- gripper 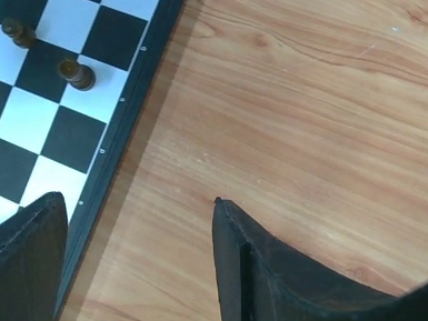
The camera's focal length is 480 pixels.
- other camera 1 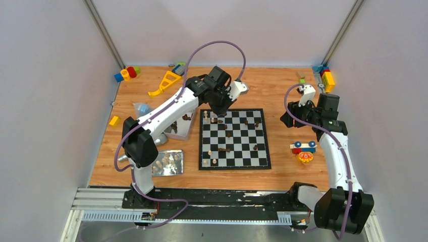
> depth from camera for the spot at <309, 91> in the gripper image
12.4 inches
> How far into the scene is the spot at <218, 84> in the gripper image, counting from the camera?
12.5 inches
